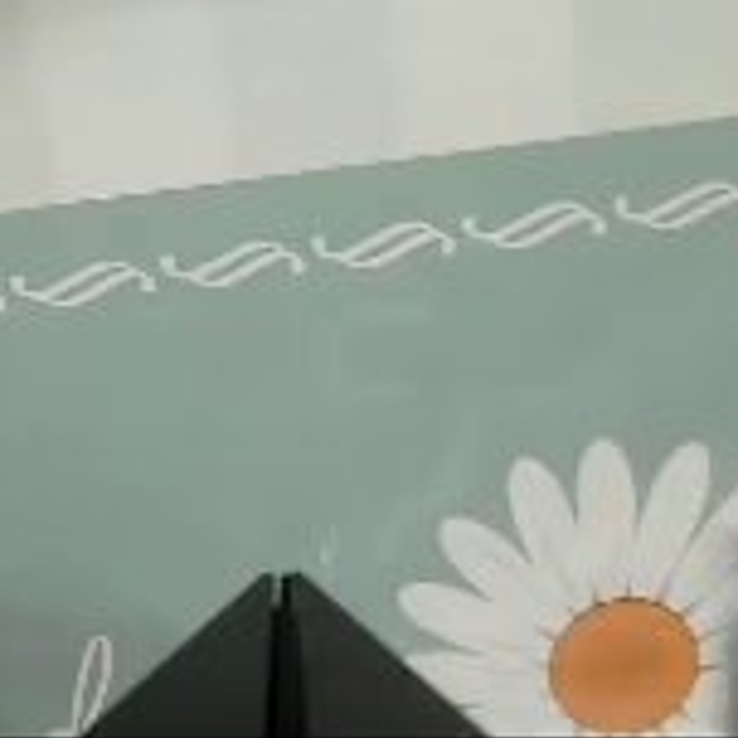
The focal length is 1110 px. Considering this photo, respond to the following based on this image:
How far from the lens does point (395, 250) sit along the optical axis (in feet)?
0.887

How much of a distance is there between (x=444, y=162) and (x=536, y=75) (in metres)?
0.029

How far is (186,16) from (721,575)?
0.638ft

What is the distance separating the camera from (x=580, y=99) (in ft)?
0.873

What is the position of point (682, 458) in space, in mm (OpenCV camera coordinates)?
(79, 23, 290)

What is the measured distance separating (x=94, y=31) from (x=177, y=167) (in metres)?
0.035

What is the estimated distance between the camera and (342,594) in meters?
0.290

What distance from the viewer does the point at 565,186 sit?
0.888 feet

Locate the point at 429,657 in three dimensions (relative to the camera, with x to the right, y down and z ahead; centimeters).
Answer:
(1.6, 7.7, 29.7)

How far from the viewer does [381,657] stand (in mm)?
155

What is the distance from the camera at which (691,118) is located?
270 mm

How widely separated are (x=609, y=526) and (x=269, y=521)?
8.8 cm

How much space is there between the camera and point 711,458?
0.954 feet

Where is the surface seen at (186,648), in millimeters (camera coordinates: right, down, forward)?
(-26, 40, 156)

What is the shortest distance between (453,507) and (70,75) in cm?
14.2

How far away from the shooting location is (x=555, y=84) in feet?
0.869

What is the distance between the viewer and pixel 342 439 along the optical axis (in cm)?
28.0

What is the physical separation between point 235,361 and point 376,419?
0.038 m
